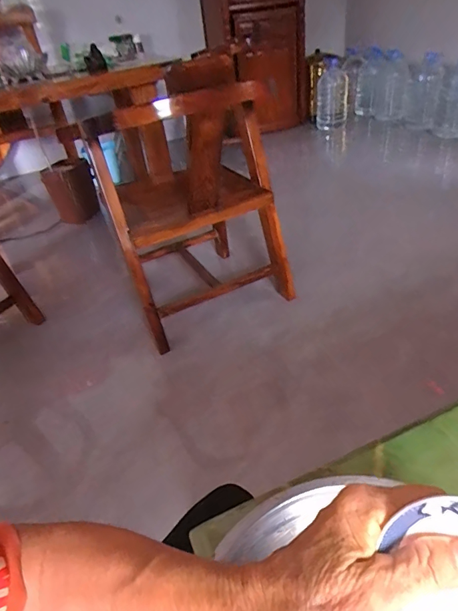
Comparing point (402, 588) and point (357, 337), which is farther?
point (357, 337)

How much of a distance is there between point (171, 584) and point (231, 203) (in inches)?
45.28

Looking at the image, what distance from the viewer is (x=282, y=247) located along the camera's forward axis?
1404 millimetres

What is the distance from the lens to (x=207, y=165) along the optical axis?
112.3 centimetres

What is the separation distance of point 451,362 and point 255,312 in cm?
63.3

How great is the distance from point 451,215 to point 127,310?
1695 mm

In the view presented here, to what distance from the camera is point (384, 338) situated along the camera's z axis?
4.193 feet

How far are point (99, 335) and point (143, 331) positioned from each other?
0.678 ft

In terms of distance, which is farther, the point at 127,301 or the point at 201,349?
the point at 127,301

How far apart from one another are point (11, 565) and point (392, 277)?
151.6 centimetres

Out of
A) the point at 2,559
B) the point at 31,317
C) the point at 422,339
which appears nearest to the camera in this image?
the point at 2,559

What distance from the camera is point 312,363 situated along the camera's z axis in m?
1.270

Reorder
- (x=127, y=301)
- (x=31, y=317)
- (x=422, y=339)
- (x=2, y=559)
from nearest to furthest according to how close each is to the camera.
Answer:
(x=2, y=559), (x=422, y=339), (x=31, y=317), (x=127, y=301)

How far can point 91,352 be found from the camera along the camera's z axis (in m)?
1.574

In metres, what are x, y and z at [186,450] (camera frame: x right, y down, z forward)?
(-0.107, 0.366, 1.030)

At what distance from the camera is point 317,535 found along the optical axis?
0.643ft

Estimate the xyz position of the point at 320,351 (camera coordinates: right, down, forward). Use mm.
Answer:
(292, 148, 1301)

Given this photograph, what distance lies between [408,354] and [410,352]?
0.045 ft

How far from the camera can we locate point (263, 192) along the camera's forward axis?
1.283m

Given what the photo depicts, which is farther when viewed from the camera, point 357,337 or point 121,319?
point 121,319

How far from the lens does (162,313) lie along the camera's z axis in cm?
137.5

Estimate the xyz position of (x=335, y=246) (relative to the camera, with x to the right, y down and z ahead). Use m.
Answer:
(0.453, -0.251, 1.736)

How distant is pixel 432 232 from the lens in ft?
6.108
